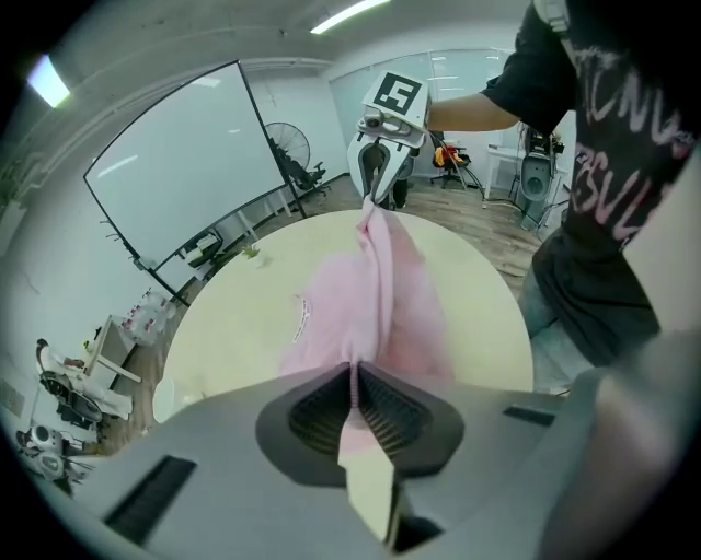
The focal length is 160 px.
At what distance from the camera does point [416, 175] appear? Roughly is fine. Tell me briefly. Maybe 294 cm.
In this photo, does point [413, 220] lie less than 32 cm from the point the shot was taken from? no
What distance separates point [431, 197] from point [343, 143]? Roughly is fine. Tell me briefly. About 276 cm apart.
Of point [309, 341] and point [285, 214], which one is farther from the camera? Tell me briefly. Point [285, 214], I'd say.
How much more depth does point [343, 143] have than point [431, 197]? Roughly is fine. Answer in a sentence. It's 113 cm deeper.
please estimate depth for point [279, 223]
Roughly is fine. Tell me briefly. Estimated at 273 cm.
